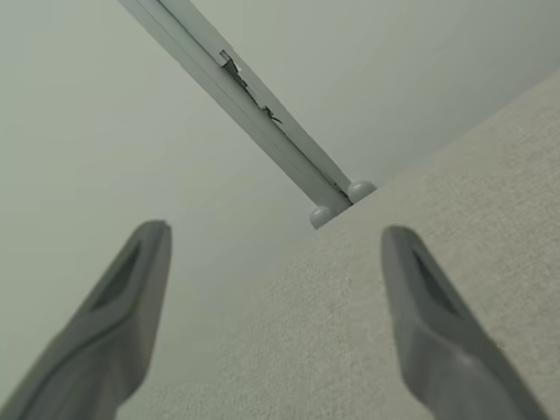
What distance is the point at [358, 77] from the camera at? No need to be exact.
about 685 millimetres
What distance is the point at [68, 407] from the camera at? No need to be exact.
about 69 millimetres
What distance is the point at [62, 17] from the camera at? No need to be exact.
about 676 millimetres
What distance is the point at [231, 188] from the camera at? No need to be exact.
about 791 millimetres
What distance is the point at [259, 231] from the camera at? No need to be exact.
about 830 millimetres
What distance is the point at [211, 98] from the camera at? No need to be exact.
about 718 millimetres
